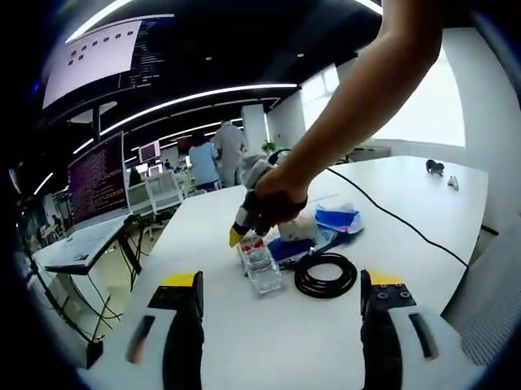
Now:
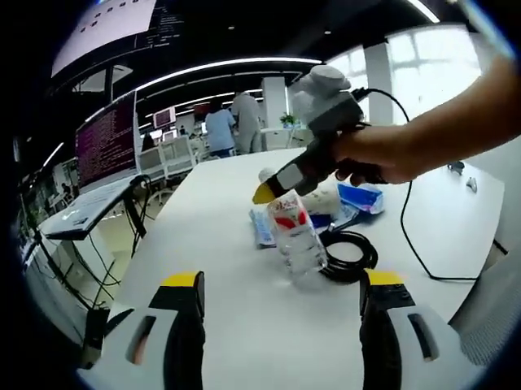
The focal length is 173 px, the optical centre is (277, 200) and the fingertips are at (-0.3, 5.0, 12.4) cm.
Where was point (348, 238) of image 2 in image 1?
[328, 259]
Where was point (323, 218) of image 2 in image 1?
[303, 243]
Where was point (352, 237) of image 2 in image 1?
[331, 258]
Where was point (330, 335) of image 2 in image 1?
[321, 342]
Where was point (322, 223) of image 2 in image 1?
[302, 249]
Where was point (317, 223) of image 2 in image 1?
[297, 248]
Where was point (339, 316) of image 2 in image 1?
[330, 325]
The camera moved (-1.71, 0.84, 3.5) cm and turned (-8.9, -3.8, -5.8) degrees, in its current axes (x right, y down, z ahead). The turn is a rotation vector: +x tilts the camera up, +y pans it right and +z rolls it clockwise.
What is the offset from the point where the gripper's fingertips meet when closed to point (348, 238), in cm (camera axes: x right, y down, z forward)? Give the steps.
Same point in image 1: (328, 259)
Lens distortion: too large to triangulate
Depth ≈ 29.6 cm
Right of the camera ≈ 13.2 cm
Down from the camera ≈ 7.0 cm
From the fingertips = (right, down, depth) − fingertips = (13.2, 7.0, 29.6) − (-0.3, 5.0, 12.4) = (13.5, 2.0, 17.2) cm
Would closing now pinch that exact spot? no
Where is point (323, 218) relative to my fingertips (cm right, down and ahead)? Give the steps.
Same point in image 1: (303, 243)
Lens distortion: small
With the camera's turn undone = (303, 243) rotated by (8.9, 3.8, 5.8) degrees = (311, 219)
Shift in x = 311 − 323 = -12 px
Pixels from centre = 311 − 277 = 34 px
Depth = (focal length × move right − pixels from centre × move ahead) / shift = (173 × (-1.71) − 34 × 3.5) / (-12) = (-295.83 − 119) / (-12) = -414.83 / (-12) = 34.6 cm
Right of the camera ≈ 9.5 cm
Down from the camera ≈ 3.6 cm
From the fingertips = (right, down, depth) − fingertips = (9.5, 3.6, 34.6) − (-0.3, 5.0, 12.4) = (9.8, -1.4, 22.2) cm
Would closing now pinch that exact spot? no
